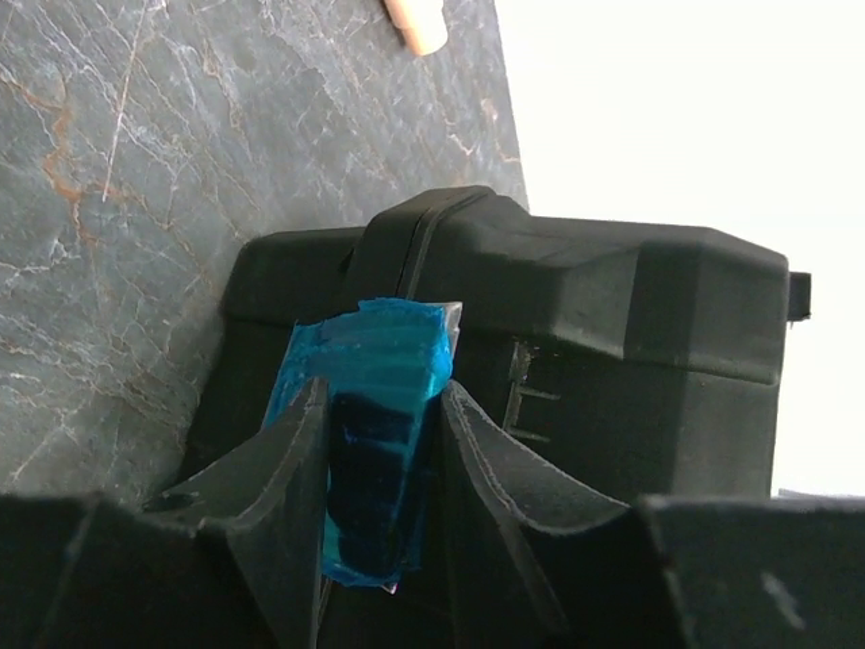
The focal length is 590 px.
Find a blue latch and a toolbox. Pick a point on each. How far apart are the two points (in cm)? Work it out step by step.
Blue latch: at (381, 345), depth ≈ 14.4 cm
Toolbox: at (631, 311), depth ≈ 15.9 cm
Difference across the image ≈ 6.9 cm
Depth difference = 15.9 − 14.4 = 1.5 cm
Distance = √(difference across the image² + depth difference²) = √(6.9² + 1.5²) = 7.1 cm
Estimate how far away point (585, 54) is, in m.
0.479
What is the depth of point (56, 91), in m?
0.188
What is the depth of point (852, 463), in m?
0.631
